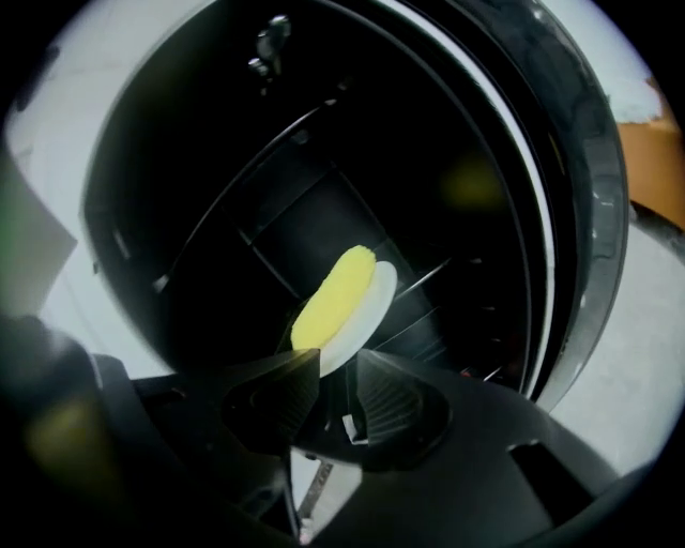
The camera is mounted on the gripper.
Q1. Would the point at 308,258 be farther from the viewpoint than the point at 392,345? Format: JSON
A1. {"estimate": false}

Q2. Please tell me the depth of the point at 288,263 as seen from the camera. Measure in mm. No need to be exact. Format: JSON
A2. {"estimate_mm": 386}

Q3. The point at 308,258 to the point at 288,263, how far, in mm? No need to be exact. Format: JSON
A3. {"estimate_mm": 54}

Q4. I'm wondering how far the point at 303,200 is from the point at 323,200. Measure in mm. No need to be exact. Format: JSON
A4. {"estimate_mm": 47}

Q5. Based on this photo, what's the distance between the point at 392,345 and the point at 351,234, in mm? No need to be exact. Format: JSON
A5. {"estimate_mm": 335}

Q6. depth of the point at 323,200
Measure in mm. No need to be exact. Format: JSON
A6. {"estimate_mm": 345}

